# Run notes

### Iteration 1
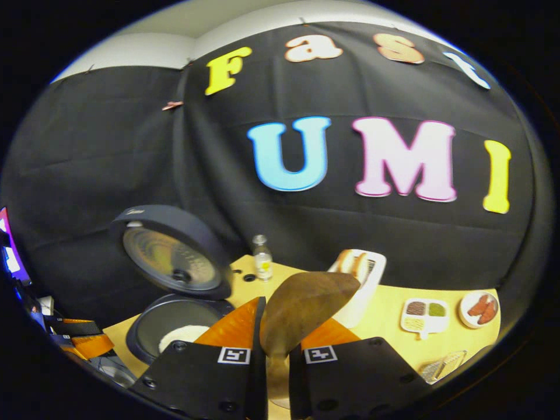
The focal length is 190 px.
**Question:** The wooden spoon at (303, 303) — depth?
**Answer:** That's 6.9 cm.

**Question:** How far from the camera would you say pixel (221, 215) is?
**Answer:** About 81.1 cm.

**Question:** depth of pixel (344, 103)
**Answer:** That's 52.5 cm.


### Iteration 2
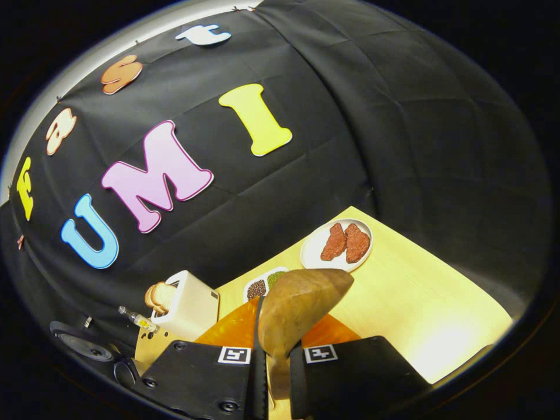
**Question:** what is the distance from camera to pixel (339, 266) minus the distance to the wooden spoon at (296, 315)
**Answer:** Pixel (339, 266) is farther by 36.0 cm.

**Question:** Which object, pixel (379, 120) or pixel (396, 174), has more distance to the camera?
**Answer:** My answer is pixel (396, 174).

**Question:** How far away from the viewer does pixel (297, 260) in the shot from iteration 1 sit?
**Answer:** Roughly 77.7 cm.

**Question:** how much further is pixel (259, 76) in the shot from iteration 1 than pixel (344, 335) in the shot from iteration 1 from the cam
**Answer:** 52.3 cm behind.

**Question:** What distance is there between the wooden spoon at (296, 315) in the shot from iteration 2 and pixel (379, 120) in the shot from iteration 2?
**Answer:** Estimated: 81.2 cm.

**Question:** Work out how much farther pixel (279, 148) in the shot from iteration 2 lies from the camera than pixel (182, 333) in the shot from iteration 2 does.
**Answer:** Roughly 31.8 cm farther from the camera.

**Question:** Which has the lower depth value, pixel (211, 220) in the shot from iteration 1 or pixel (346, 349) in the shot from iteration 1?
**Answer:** That would be pixel (346, 349) in the shot from iteration 1.

